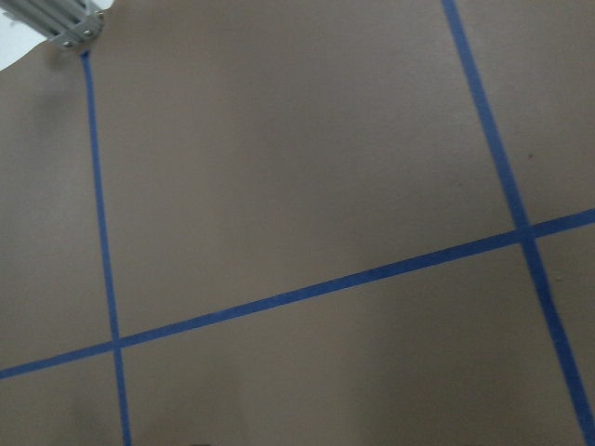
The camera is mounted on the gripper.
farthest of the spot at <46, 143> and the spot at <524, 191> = spot at <46, 143>
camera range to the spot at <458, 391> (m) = 0.324
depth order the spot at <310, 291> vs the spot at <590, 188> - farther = spot at <310, 291>
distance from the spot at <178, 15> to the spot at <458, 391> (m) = 0.471
